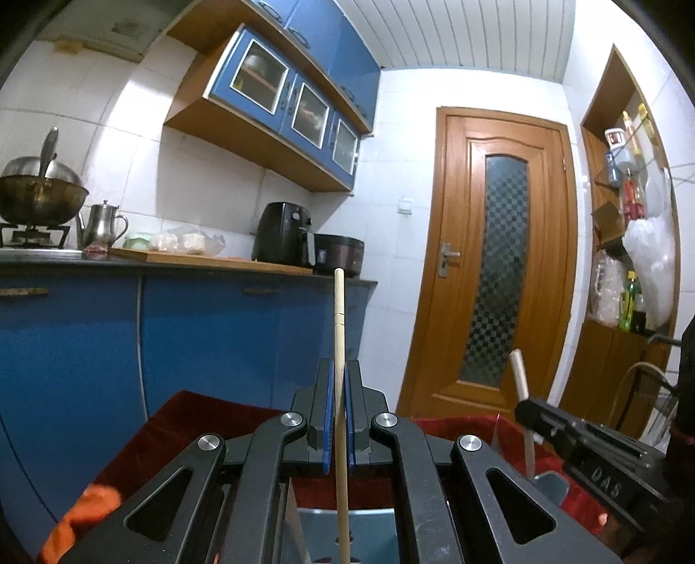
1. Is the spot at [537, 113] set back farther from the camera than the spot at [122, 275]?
Yes
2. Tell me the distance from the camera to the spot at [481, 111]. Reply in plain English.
The spot at [481, 111] has a depth from the camera of 1.179 m.
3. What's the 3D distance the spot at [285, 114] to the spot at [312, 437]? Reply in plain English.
The segment joining the spot at [285, 114] and the spot at [312, 437] has a length of 1.166 m.
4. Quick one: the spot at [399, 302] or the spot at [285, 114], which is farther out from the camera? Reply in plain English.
When the spot at [285, 114] and the spot at [399, 302] are compared by camera distance, the farther is the spot at [399, 302].
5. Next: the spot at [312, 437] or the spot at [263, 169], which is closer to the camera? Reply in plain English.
The nearer to the camera, of the spot at [312, 437] and the spot at [263, 169], is the spot at [312, 437].
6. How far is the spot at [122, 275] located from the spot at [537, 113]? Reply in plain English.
Between the spot at [122, 275] and the spot at [537, 113], the distance is 2.043 m.
